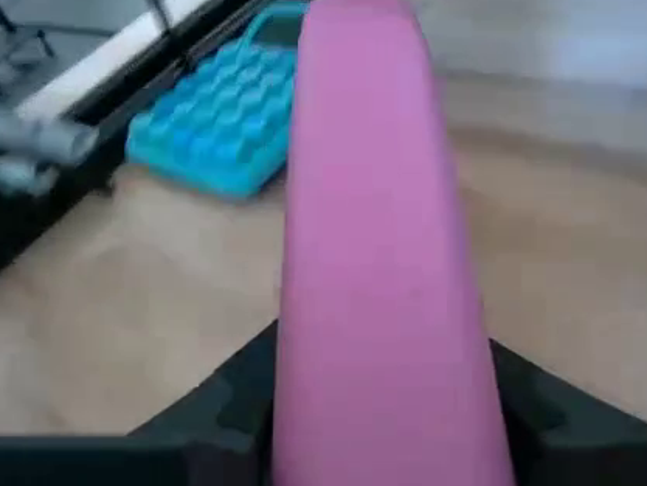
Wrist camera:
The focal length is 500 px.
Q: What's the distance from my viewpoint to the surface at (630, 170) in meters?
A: 0.215 metres
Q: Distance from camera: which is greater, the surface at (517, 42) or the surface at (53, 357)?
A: the surface at (517, 42)
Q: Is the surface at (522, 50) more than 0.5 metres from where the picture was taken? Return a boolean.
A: false
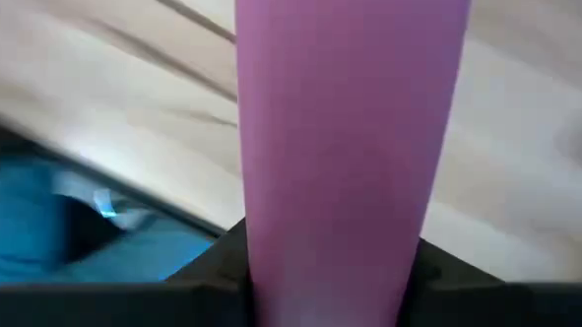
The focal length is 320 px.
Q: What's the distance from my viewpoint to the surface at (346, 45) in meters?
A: 0.045 metres
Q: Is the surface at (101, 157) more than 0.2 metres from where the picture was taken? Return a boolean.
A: true
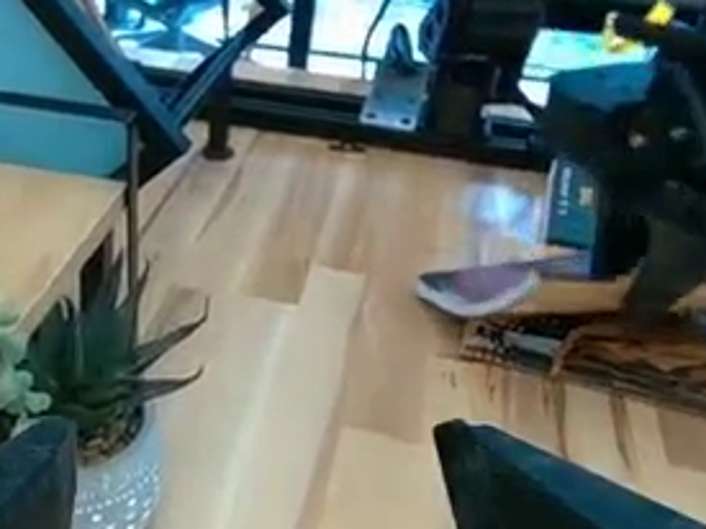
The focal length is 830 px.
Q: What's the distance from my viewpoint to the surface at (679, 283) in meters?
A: 0.476 metres
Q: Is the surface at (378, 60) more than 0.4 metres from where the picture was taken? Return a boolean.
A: true
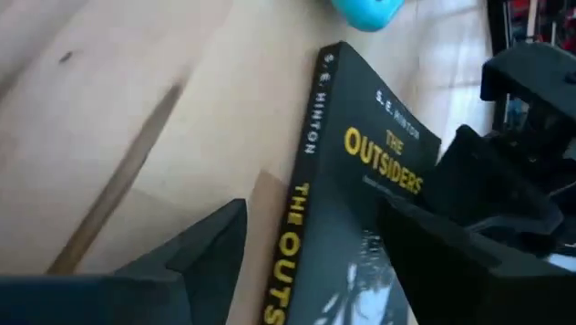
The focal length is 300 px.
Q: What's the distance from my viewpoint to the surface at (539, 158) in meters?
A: 0.136 metres
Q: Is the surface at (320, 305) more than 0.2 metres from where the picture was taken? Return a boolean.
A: false
